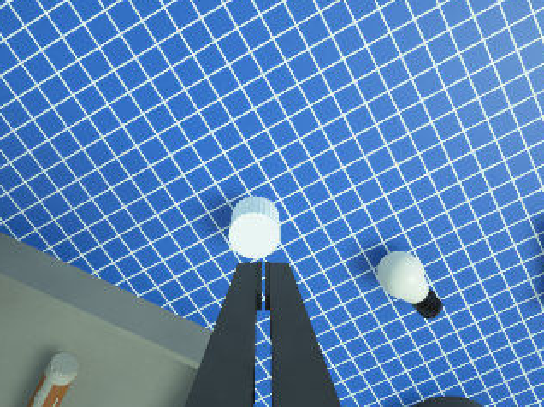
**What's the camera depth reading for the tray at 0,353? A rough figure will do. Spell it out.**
Twenty-four centimetres.

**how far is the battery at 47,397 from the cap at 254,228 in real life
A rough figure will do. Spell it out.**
Fourteen centimetres.

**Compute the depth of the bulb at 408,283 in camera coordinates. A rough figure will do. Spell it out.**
Twenty centimetres.

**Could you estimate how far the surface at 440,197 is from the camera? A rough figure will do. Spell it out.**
Twenty-one centimetres.

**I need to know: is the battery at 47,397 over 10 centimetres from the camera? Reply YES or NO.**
YES.

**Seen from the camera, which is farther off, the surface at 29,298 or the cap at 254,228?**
The surface at 29,298.

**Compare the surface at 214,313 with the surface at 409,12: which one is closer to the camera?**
The surface at 409,12.

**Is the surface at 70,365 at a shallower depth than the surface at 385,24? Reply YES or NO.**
NO.

